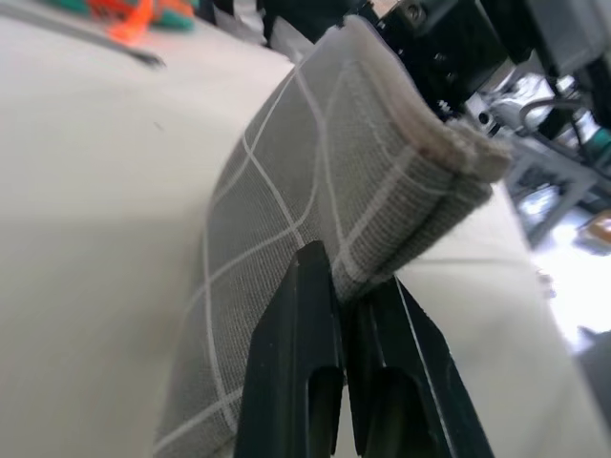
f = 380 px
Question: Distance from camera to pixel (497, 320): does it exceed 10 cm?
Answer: yes

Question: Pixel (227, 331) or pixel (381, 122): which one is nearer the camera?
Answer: pixel (381, 122)

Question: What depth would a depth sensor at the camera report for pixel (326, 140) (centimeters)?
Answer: about 9.9 cm

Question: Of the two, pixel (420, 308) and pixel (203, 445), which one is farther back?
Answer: pixel (203, 445)

